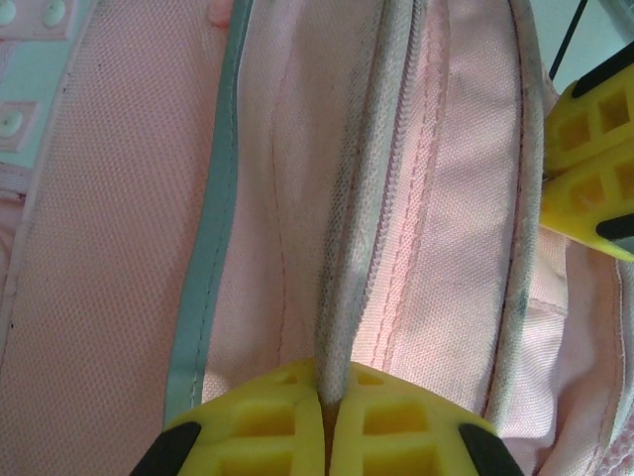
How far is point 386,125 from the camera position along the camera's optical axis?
0.257ft

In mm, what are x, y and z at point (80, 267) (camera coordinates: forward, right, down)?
(114, -69, 8)

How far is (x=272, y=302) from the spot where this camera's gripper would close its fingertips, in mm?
25

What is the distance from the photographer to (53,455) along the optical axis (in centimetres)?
11.0

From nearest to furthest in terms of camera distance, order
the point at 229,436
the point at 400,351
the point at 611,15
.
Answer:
the point at 229,436, the point at 400,351, the point at 611,15

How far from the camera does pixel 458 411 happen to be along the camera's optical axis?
2.70 inches

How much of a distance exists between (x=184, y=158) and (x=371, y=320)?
72 millimetres

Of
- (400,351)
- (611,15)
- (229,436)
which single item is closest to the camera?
(229,436)

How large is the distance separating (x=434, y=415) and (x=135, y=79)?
12.2cm

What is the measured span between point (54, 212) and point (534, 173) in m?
0.139

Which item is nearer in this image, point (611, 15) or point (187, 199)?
point (187, 199)

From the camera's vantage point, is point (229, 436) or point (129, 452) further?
point (129, 452)

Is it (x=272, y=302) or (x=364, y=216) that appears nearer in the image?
(x=364, y=216)

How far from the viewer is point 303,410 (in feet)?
0.227

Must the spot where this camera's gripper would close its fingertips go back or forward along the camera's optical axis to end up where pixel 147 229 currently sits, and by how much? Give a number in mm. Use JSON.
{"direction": "forward", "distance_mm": 21}

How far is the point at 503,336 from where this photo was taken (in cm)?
10.6

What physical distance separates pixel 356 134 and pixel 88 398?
103 millimetres

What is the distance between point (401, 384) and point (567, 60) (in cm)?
25.5

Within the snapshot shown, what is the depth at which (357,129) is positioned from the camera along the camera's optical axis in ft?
0.261

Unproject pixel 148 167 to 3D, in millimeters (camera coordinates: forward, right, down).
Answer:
(116, -50, -22)

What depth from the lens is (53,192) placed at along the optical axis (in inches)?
4.65

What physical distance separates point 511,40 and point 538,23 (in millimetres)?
181

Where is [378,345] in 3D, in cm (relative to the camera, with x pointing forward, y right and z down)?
(10.0, 1.6, 2.7)

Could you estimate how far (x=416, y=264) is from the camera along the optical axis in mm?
103

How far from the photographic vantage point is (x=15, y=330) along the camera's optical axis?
4.45 inches

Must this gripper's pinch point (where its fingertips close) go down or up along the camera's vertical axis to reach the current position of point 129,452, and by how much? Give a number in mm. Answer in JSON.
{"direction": "down", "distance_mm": 26}

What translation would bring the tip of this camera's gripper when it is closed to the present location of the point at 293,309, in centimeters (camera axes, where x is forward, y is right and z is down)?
(0.7, -0.7, -1.6)
